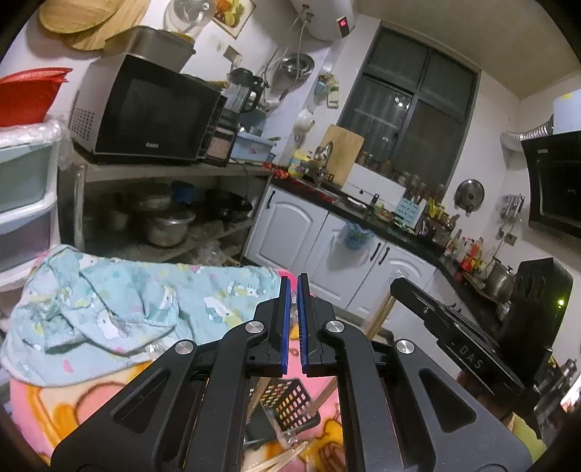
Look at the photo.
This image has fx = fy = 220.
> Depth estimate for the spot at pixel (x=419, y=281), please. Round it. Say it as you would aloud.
one hundred twenty-eight centimetres
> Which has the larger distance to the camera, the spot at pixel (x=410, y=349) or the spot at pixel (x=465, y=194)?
the spot at pixel (x=465, y=194)
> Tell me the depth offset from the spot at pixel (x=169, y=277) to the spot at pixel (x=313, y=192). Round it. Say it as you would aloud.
ninety centimetres
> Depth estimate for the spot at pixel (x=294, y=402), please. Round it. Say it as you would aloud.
twenty-six centimetres
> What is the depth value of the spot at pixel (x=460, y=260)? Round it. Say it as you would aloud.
one hundred thirty-six centimetres
